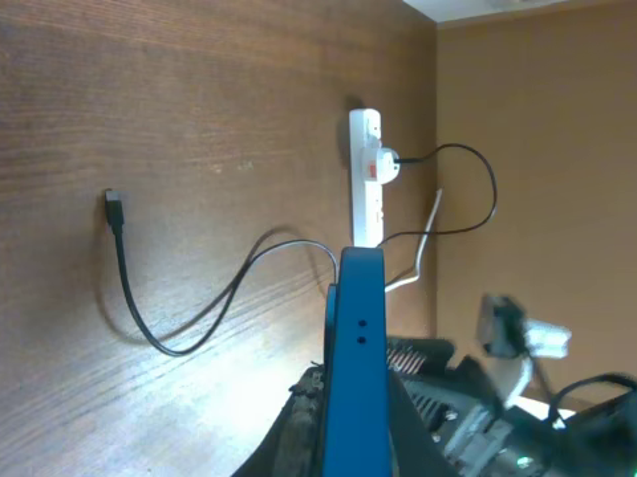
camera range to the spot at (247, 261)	466 mm
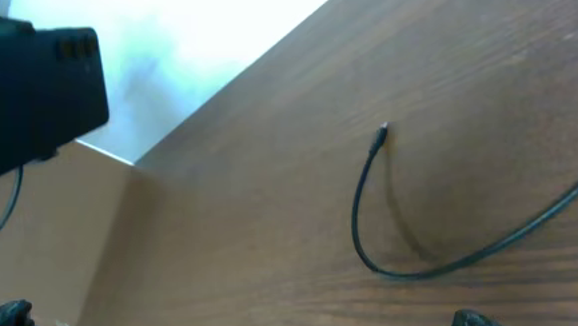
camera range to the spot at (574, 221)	237 mm
